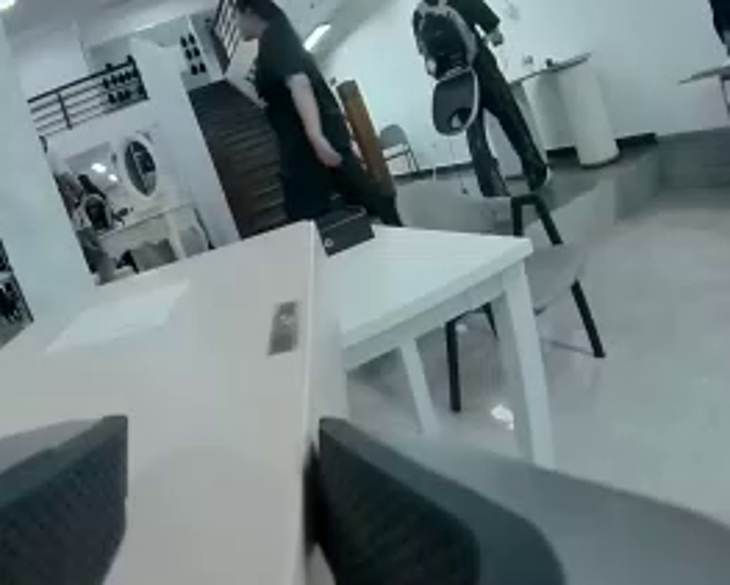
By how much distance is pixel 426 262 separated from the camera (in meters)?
0.790

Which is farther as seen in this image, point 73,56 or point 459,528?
point 73,56

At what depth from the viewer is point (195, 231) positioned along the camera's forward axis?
12.110ft

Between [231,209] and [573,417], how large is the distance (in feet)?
10.047

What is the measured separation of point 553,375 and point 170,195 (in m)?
3.332

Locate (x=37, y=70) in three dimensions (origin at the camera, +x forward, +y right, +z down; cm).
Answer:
(474.5, -515.6, -360.0)

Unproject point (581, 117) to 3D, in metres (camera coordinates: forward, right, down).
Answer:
(3.034, 1.696, -1.229)

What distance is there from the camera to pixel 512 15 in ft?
10.551

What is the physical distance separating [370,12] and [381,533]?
557.9cm

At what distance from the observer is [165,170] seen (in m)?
3.728

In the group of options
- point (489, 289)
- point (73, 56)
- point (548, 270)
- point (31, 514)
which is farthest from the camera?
point (73, 56)

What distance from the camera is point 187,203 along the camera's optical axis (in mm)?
3539

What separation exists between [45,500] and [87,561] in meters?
0.030

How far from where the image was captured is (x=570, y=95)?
301.5 centimetres

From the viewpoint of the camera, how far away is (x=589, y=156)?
311.4 cm

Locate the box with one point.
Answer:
(198,370)

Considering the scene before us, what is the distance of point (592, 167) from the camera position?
10.363ft

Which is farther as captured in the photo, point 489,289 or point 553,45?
point 553,45
